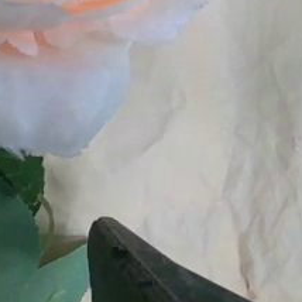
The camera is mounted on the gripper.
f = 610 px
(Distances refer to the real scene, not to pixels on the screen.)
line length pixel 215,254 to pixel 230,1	7.2 cm.
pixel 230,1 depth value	16.3 cm.
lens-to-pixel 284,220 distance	19.1 cm.
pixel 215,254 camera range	18.9 cm.
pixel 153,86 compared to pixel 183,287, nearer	Pixel 183,287.
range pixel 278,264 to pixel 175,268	9.5 cm.
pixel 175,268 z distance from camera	10.9 cm.
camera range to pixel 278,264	19.7 cm.
